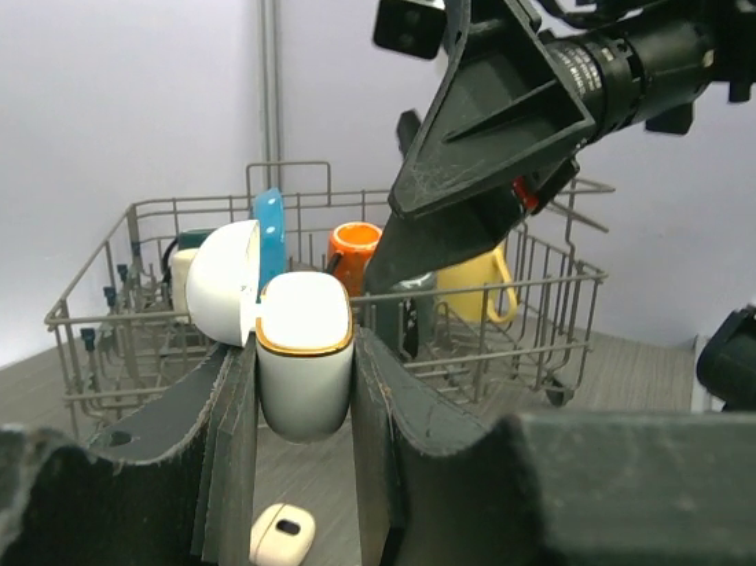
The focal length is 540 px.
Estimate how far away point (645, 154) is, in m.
0.681
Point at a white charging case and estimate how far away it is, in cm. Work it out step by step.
Pixel: (303, 318)
Edges: (215, 233), (347, 412)
Size in the image = √((347 - 215)² + (412 - 233)²) = 222 px
Actual size ≈ 5.3 cm
Distance = focal length × actual size / size in the image = 540 × 5.3 / 222 = 12.9 cm
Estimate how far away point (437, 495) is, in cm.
4.8
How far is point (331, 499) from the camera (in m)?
0.454
